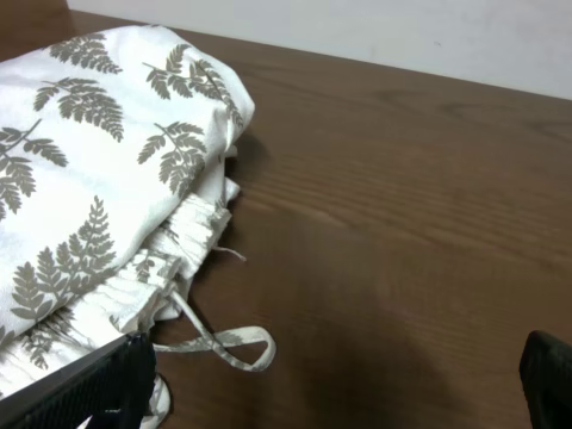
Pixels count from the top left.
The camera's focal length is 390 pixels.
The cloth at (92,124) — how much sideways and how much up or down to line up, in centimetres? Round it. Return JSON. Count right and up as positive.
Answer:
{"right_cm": -15, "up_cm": 2}
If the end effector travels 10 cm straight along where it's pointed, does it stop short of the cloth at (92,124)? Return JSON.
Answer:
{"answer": true}
